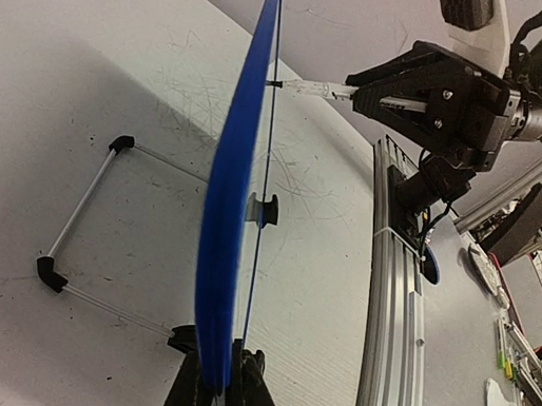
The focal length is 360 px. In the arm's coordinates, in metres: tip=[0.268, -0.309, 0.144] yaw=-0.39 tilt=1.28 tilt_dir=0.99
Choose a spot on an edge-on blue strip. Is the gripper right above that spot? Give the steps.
Edge-on blue strip: pixel (232, 166)
Going straight down, the gripper lands at: (96, 405)
Offset right in the picture: about -0.034 m (measured in the arm's xy plane; from this camera angle, the point appears right of the landing spot)
Offset up in the picture: about 0.010 m
Picture right, in the arm's axes = (cos(yaw), sin(yaw)) = (cos(-0.39), sin(-0.39)) = (0.925, -0.380)
Picture up, in the arm's axes = (-sin(yaw), cos(yaw)) = (0.380, 0.925)
Move = offset right * picture right + offset up * picture up = -0.034 * (0.925, -0.380) + 0.010 * (0.380, 0.925) = (-0.028, 0.022) m
Goal = tip + move = (0.268, -0.309) + (-0.028, 0.022) = (0.240, -0.287) m
Distance to move = sqrt((-0.028)^2 + 0.022^2) = 0.036 m
Lined up (within 0.02 m)? 0.036 >= 0.02, so no
